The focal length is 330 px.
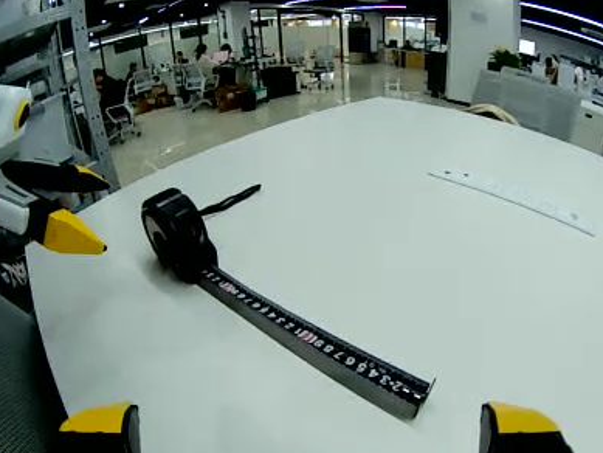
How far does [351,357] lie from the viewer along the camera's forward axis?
221 mm

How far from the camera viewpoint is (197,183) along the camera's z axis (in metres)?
0.548

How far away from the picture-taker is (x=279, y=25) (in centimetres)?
559.3

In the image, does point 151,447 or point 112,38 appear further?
point 112,38

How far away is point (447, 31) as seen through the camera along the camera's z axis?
495.8cm

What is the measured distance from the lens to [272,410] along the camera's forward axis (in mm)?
200

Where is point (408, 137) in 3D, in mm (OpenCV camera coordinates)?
(244, -209, 708)

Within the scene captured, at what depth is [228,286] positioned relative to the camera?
11.93 inches

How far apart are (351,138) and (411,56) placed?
6.513 m

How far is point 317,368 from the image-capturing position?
0.749 ft

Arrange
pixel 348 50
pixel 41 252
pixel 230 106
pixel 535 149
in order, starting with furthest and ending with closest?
pixel 348 50
pixel 230 106
pixel 535 149
pixel 41 252

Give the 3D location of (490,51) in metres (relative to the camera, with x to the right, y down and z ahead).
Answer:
(3.044, -2.961, 4.178)

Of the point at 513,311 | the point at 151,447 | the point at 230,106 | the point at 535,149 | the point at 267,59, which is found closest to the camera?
the point at 151,447

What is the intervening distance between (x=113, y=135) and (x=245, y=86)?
6.976 feet

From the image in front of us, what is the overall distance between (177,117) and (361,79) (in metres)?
3.217

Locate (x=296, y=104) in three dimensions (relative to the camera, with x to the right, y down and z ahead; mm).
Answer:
(-78, -1809, 4623)

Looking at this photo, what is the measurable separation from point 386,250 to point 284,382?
0.619ft

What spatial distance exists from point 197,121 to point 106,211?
431.7 centimetres

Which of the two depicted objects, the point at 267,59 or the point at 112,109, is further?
the point at 267,59

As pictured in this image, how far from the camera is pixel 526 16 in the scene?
13.976ft

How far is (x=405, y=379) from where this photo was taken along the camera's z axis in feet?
0.651

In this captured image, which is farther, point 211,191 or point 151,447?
point 211,191

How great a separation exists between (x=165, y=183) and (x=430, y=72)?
5908 millimetres
